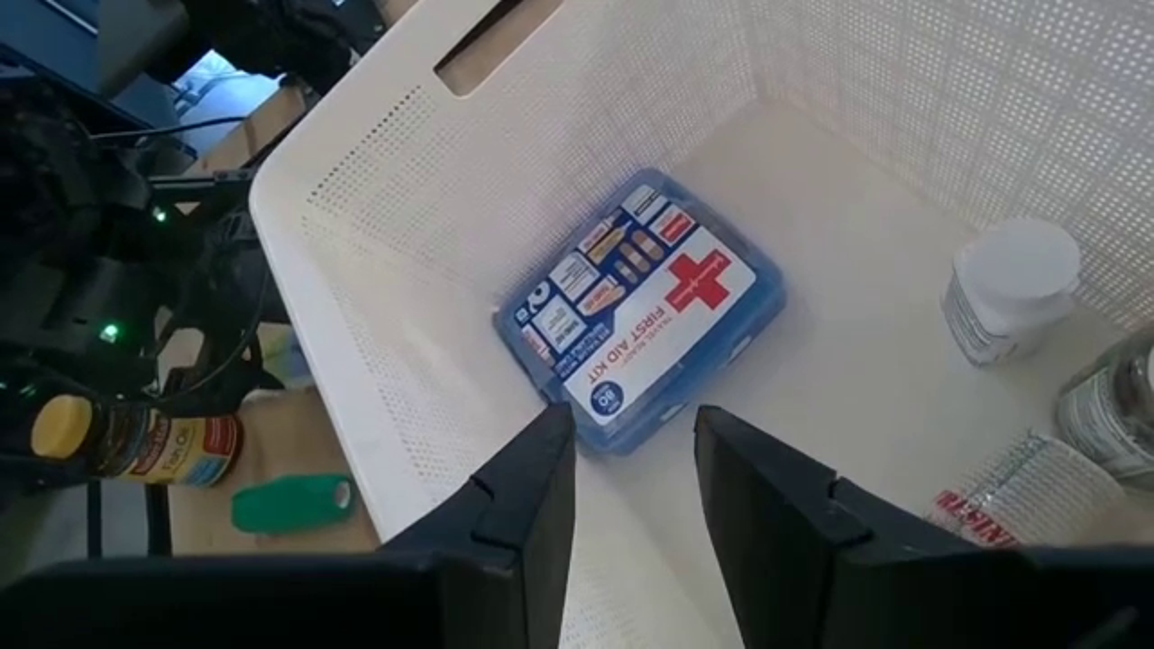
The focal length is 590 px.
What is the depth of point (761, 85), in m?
0.41
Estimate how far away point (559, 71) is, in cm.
32.2
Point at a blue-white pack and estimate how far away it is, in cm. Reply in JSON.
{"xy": [655, 296], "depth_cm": 35.8}
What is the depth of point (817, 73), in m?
0.35
